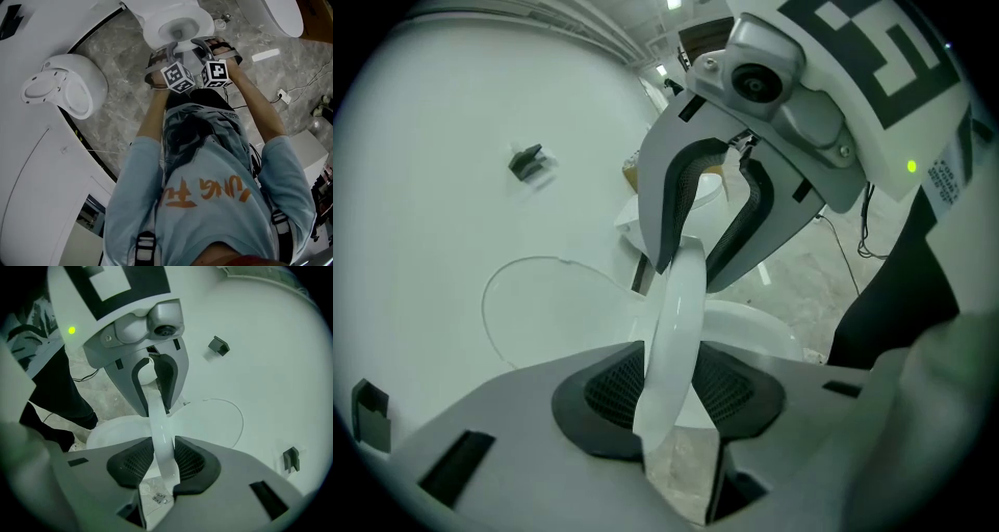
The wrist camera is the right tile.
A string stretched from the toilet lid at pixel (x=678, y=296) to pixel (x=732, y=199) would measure 154 cm.
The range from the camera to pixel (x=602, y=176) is 103 cm.
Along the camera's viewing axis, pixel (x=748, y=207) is 8 cm out.
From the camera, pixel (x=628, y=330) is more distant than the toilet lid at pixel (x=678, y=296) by 40 cm.
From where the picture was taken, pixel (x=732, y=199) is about 136 cm away.
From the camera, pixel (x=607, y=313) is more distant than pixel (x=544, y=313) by 14 cm.
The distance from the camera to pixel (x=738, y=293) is 81 cm.
